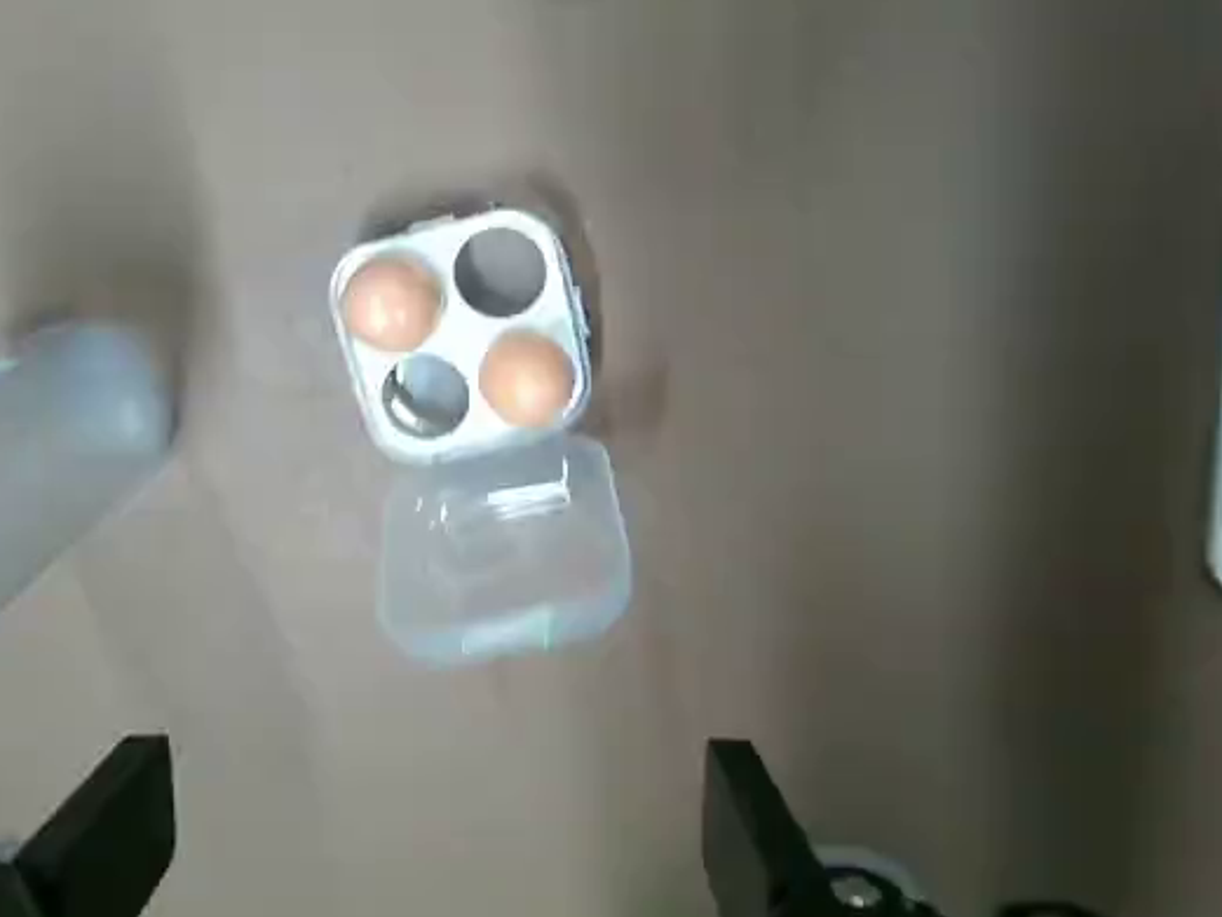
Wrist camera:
Prompt: Jaw opening for the egg at (526, 376) in mm?
Response: 41

Prompt: Can you tell how far the egg at (526, 376) is from the camera in mm?
Response: 393

